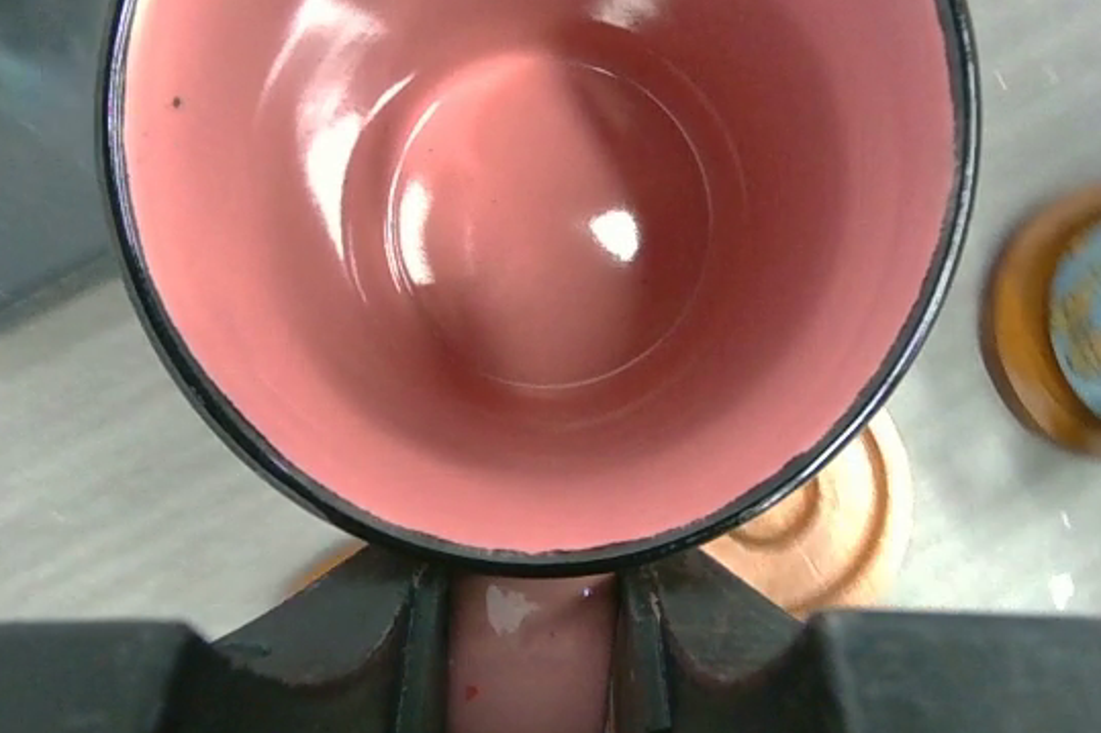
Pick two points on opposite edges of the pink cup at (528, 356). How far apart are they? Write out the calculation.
Real span ~ 7.4 cm
Endpoints: (164, 356), (912, 356)
Span in pixels = 912 - 164 = 748 px
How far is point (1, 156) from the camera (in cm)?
31.3
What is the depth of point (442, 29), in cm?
11.9
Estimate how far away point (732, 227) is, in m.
0.125
